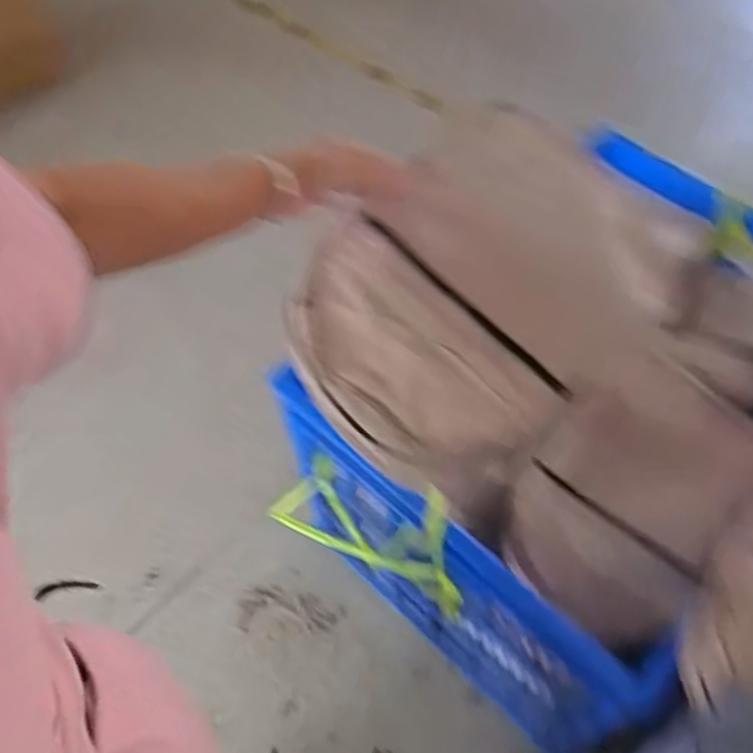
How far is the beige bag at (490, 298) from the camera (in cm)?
68.8
